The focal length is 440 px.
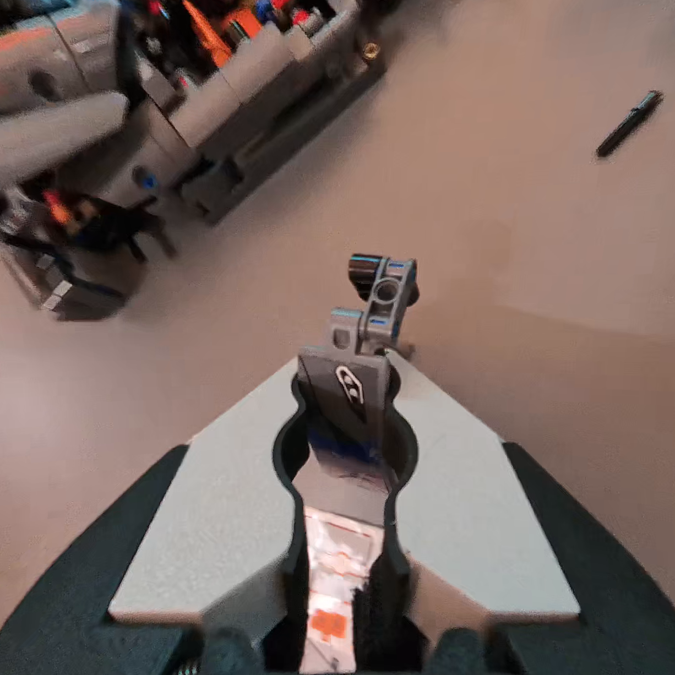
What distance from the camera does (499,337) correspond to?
0.177 metres

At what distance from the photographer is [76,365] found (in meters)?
0.232

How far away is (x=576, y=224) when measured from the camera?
0.573 feet

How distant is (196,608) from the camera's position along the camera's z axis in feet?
0.191

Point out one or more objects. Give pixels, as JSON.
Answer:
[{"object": "big grey lego car model", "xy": [219, 62]}]

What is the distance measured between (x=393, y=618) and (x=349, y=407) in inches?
4.23

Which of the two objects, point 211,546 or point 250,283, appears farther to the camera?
point 250,283

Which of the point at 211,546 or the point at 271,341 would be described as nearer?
the point at 211,546

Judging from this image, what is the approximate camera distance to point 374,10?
207mm

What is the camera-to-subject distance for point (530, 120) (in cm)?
18.4

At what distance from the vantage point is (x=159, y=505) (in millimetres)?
77

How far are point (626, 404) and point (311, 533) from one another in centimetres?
13.7

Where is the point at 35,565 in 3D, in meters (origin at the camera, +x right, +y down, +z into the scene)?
(-0.163, 0.125, 0.226)

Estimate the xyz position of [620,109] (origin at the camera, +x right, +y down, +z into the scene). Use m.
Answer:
(0.104, -0.081, 0.175)

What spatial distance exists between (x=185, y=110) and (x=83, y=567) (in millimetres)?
156

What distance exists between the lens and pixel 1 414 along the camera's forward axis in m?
0.242

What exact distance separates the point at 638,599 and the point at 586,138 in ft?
0.557
